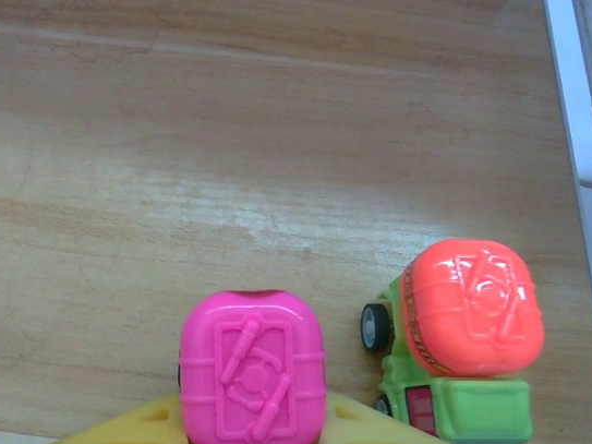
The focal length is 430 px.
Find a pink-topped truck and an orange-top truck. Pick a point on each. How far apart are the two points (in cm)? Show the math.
Pink-topped truck: at (251, 376), depth ≈ 6.7 cm
Orange-top truck: at (467, 328), depth ≈ 8.6 cm
Gap across the image ≈ 4.4 cm
Depth gap = 8.6 - 6.7 = 1.9 cm
Total distance = √(gap across the image² + depth gap²) = √(4.4² + 1.9²) = 4.8 cm
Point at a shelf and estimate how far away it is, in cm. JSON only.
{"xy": [119, 164], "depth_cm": 13.9}
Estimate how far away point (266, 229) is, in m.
0.132
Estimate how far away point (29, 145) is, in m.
0.140
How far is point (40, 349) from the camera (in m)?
0.117
